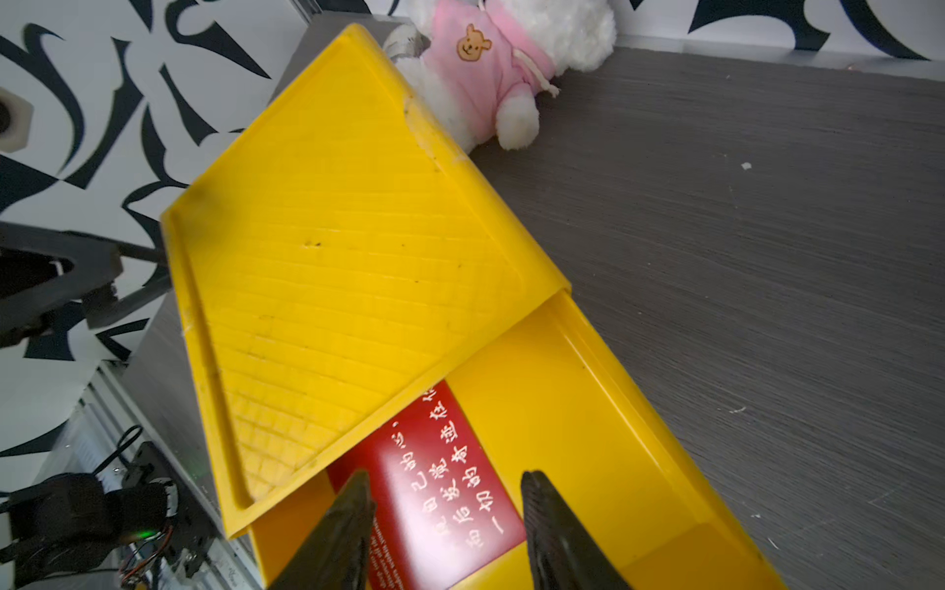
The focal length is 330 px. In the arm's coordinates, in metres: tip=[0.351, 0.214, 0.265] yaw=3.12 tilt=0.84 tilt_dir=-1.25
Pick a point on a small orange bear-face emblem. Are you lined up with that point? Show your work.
Small orange bear-face emblem: pixel (474, 44)
Going straight down, the gripper lands at: (550, 435)
Error right in the picture ≈ -0.038 m
Error up in the picture ≈ 0.362 m
Picture right, in the arm's axes = (cos(yaw), sin(yaw)) = (cos(3.12), sin(3.12)) = (-1.000, 0.022)
Picture up, in the arm's axes = (-sin(yaw), cos(yaw)) = (-0.022, -1.000)
Move = error right × picture right + error up × picture up = -0.038 × (-1.000, 0.022) + 0.362 × (-0.022, -1.000) = (0.030, -0.363) m
New position = tip + move = (0.351, 0.214) + (0.030, -0.363) = (0.381, -0.149) m
Length of the move = √(0.030² + (-0.363)²) = 0.364 m
Lined up (within 0.02 m)? 0.364 ≥ 0.02, so no
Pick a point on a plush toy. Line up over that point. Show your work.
Plush toy: pixel (503, 45)
Going straight down, the gripper lands at: (550, 435)
Error right in the picture ≈ -0.008 m
Error up in the picture ≈ 0.353 m
Picture right, in the arm's axes = (cos(yaw), sin(yaw)) = (cos(3.12), sin(3.12)) = (-1.000, 0.022)
Picture up, in the arm's axes = (-sin(yaw), cos(yaw)) = (-0.022, -1.000)
Move = error right × picture right + error up × picture up = -0.008 × (-1.000, 0.022) + 0.353 × (-0.022, -1.000) = (0.000, -0.353) m
New position = tip + move = (0.351, 0.214) + (0.000, -0.353) = (0.351, -0.139) m
Length of the move = √(0.000² + (-0.353)²) = 0.353 m
Lined up before the move (within 0.02 m)? 0.353 ≥ 0.02, so no
